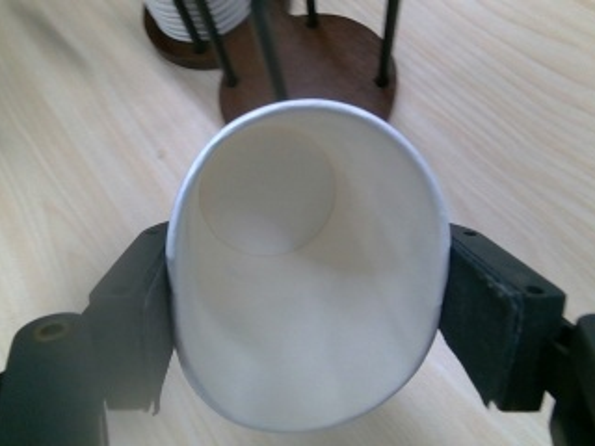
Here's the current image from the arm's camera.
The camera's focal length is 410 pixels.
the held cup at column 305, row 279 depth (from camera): 14.6 cm
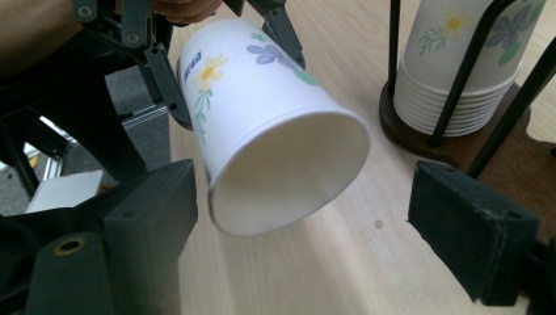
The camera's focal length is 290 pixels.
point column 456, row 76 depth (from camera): 16.0 cm
